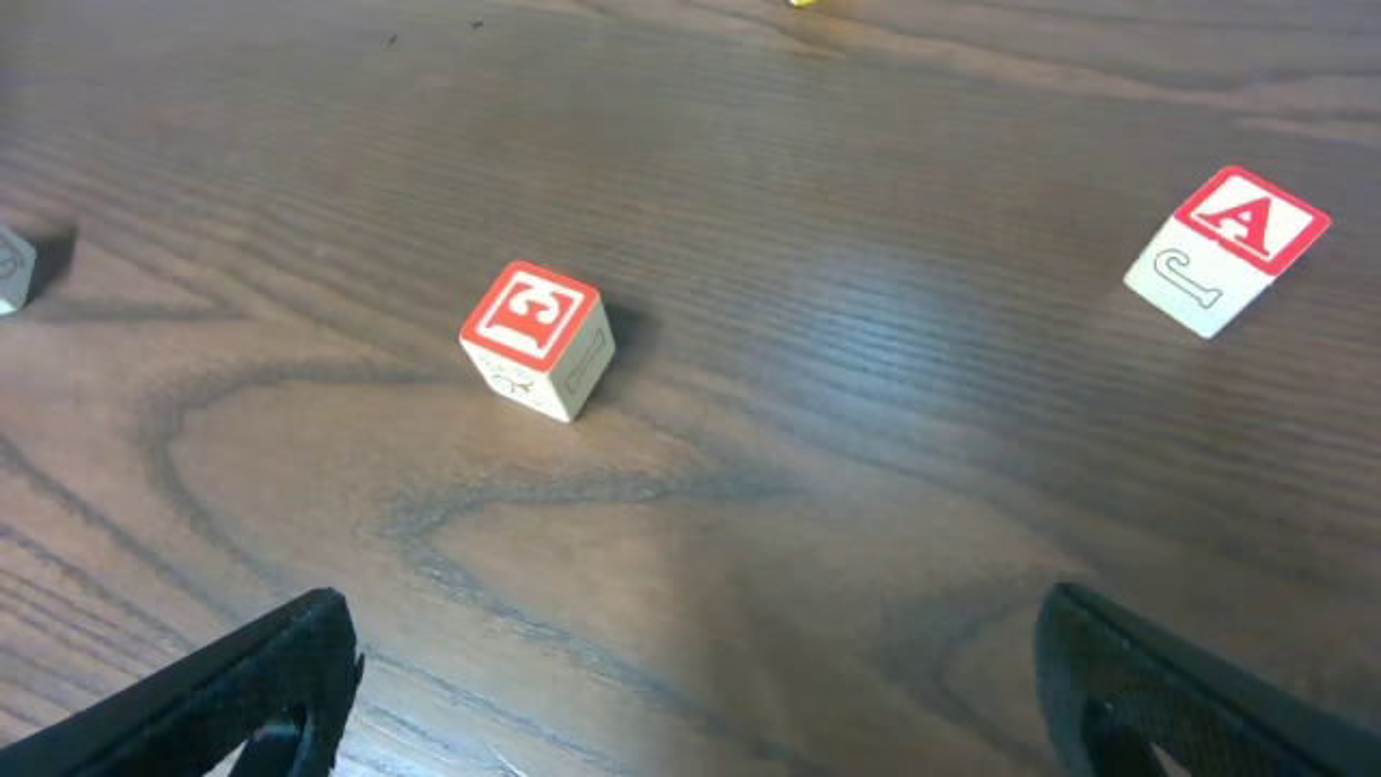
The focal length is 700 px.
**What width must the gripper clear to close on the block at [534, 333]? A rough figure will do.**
Somewhere near 4 cm.

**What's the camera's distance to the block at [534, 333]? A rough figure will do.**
Roughly 19 cm from the viewpoint.

